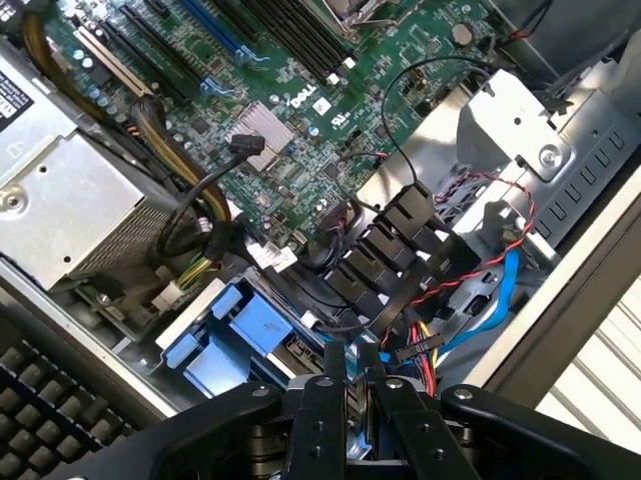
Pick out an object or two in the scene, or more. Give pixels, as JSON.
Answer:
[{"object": "disk", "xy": [360, 410]}]

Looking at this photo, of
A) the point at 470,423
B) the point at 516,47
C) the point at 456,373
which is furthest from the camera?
the point at 516,47

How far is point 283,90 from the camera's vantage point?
34.7cm

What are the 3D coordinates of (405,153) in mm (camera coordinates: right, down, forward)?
(81, -86, 374)

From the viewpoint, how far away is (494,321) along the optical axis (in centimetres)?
21.7

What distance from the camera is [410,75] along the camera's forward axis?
36.4 cm

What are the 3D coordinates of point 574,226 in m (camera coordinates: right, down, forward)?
(0.196, -0.014, 0.300)

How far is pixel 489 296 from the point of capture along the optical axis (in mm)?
270

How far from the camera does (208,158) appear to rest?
1.100 feet

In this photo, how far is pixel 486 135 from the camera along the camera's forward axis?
0.947 feet

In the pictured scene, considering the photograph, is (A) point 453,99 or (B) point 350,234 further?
(A) point 453,99

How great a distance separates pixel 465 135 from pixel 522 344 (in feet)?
0.557

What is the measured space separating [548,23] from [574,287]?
25.3cm

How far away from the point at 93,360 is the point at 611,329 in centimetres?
48.8

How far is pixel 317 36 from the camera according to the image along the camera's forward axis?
1.147 feet

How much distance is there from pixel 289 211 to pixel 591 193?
0.783ft

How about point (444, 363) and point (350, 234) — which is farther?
point (350, 234)

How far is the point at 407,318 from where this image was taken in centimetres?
18.8
